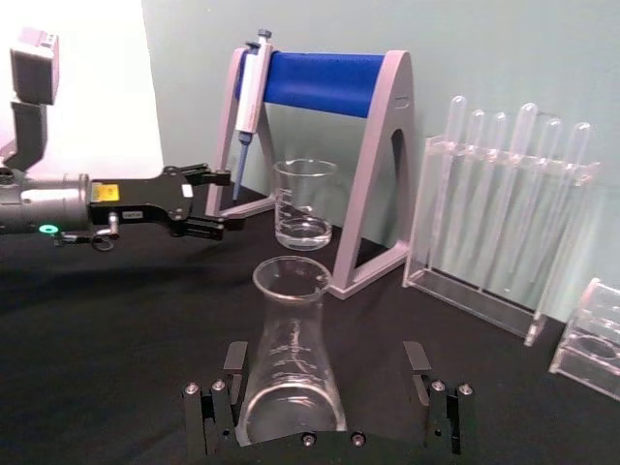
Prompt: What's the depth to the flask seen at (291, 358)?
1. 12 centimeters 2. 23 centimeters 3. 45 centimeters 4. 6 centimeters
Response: 2. 23 centimeters

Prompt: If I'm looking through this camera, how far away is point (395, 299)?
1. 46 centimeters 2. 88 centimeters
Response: 1. 46 centimeters

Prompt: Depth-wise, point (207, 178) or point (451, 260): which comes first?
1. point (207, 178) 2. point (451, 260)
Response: 1. point (207, 178)

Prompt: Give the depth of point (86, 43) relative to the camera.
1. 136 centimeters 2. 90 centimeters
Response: 2. 90 centimeters

